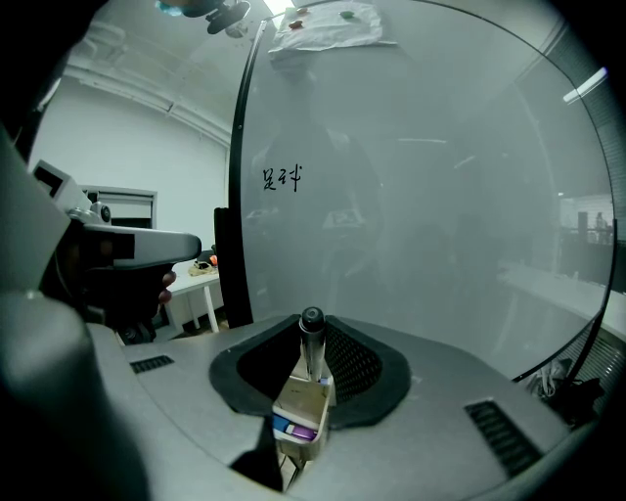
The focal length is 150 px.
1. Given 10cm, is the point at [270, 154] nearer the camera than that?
no
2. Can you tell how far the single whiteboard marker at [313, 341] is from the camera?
8.3cm
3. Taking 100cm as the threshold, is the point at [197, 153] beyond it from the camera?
yes
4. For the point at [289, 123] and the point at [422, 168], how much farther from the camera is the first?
2.8cm
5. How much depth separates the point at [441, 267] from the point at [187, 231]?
152.1cm
